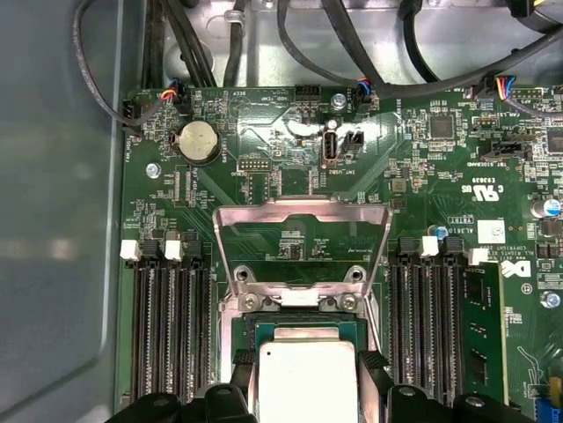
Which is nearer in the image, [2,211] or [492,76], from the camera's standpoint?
[2,211]

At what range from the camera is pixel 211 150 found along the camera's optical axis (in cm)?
17.2

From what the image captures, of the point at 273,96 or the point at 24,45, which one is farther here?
the point at 273,96

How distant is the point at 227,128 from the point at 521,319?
0.172 metres

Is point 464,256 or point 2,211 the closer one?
point 2,211

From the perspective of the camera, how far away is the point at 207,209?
0.176 meters

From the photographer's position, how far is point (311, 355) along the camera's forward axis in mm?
147

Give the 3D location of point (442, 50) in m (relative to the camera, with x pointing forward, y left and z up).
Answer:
(0.193, -0.090, 0.093)

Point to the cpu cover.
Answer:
(299, 211)

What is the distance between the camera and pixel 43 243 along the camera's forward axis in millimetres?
125

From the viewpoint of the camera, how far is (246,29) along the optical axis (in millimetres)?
199

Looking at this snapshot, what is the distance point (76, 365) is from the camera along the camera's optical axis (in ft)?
0.470

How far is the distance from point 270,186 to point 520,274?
0.425 feet

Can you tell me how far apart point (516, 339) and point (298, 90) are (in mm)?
161

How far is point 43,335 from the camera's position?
0.411 ft

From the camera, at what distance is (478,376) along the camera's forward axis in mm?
148

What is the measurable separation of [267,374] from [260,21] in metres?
0.186

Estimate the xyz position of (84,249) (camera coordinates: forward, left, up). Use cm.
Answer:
(15.1, 8.6, -1.5)
